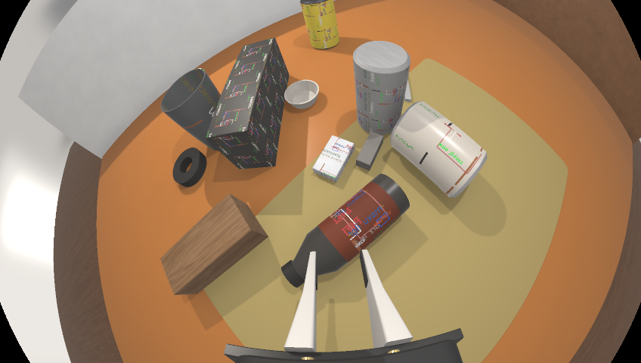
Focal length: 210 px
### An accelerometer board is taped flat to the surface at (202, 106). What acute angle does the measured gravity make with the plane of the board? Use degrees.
2

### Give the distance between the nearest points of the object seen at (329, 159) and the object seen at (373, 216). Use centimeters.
3.8

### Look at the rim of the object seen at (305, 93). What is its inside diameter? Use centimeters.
5.6

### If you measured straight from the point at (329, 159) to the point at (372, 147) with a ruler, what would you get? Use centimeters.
5.9

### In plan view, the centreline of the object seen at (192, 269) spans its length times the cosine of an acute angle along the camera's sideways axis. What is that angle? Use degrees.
39

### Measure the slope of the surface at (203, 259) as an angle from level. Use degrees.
0

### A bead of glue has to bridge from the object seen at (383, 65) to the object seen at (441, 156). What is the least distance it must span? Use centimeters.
1.5

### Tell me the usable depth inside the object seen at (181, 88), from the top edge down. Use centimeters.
12.3

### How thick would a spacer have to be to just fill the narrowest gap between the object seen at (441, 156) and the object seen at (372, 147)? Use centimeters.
1.3

